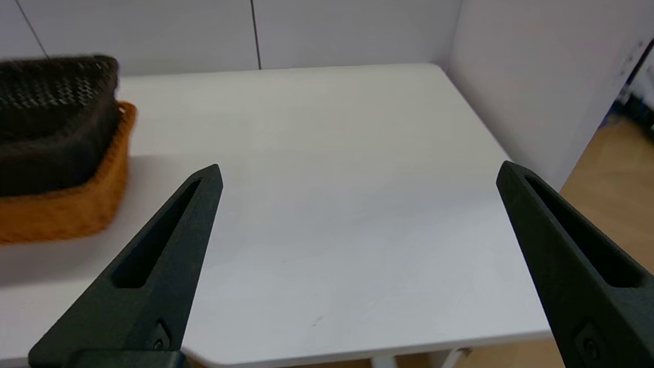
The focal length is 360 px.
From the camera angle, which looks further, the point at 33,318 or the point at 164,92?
the point at 164,92

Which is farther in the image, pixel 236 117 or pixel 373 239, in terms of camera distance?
pixel 236 117

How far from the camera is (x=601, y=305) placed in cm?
7.4

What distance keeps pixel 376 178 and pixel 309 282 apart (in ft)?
0.623

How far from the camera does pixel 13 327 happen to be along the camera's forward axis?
0.332 metres

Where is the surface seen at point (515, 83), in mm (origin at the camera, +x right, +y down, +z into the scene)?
(283, -150, 543)

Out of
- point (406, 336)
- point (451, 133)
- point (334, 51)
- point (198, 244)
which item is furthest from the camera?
point (334, 51)

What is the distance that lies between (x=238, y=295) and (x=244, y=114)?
368mm

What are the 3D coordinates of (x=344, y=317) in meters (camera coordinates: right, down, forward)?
(0.016, 0.126, 0.339)

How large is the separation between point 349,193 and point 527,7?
36.2 cm

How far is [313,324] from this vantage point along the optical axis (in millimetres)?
334

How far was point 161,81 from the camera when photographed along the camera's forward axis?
2.432 ft

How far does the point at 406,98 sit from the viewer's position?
681mm

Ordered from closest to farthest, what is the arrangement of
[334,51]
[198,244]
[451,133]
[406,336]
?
[198,244] → [406,336] → [451,133] → [334,51]

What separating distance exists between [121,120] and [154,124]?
152 mm

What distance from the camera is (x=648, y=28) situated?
34.7 cm

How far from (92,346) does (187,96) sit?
689 millimetres

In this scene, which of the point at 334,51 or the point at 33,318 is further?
the point at 334,51

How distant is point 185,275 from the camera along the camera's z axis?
92 millimetres

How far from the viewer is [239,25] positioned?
68.9cm

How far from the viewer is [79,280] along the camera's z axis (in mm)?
371

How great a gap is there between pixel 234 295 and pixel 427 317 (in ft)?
0.618

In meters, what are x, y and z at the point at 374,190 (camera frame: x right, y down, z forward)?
(0.063, 0.009, 0.478)
